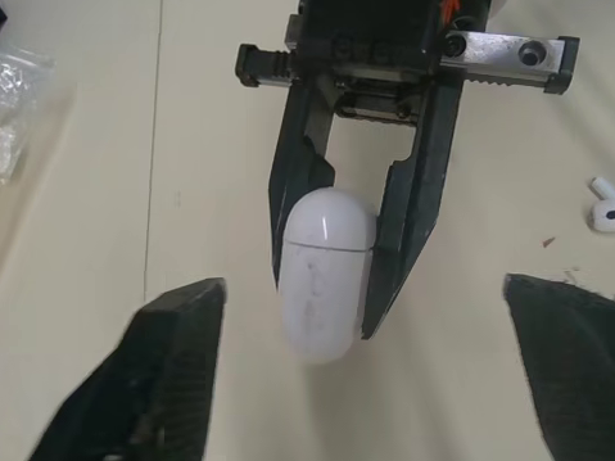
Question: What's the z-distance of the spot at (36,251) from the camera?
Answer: Around 35.8 cm

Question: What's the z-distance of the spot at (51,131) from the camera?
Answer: Around 42.9 cm

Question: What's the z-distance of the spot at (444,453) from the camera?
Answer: Around 19.2 cm

